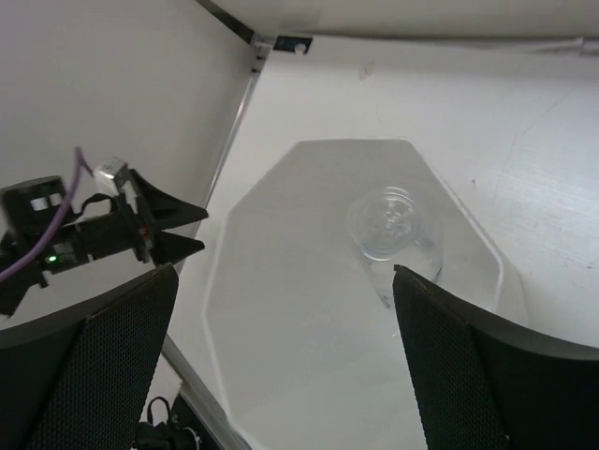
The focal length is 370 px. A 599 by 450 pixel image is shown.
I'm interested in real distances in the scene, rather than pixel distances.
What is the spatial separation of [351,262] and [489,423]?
326 mm

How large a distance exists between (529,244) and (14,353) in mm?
461

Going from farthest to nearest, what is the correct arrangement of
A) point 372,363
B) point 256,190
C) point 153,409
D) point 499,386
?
1. point 153,409
2. point 372,363
3. point 256,190
4. point 499,386

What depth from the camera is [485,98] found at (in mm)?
466

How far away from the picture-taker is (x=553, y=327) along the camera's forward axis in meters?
0.38

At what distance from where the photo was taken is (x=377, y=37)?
1.982 feet

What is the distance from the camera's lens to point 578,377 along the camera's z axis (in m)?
0.05

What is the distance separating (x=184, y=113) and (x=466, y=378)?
811mm

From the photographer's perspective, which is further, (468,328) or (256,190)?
(256,190)

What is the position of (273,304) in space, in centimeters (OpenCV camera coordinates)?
(-2.4, 6.7, 33.5)

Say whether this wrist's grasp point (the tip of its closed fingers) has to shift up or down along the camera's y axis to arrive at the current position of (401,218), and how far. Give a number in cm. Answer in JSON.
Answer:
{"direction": "up", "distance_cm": 2.6}

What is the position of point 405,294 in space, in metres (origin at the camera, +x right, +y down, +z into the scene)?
(0.038, 0.023, 0.131)

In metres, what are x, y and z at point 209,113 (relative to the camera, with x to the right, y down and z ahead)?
(-0.205, -0.264, 0.827)

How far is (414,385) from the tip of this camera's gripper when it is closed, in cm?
6.3

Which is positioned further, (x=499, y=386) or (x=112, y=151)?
(x=112, y=151)

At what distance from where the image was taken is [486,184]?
17.64 inches

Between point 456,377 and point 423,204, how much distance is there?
0.17 m

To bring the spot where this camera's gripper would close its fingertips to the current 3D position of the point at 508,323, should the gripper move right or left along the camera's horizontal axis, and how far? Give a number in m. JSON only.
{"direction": "right", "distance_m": 0.058}

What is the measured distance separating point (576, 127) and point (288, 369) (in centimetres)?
39.9

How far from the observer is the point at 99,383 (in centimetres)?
9.3

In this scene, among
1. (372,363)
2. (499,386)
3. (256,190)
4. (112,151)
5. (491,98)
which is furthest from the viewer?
(112,151)

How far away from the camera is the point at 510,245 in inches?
16.50

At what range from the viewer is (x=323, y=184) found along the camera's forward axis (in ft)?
0.99

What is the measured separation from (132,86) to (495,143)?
0.64m

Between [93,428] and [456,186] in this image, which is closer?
[93,428]

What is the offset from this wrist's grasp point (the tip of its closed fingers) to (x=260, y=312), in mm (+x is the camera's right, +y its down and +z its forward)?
(-28, 55, 173)

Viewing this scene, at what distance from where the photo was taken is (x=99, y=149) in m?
0.70
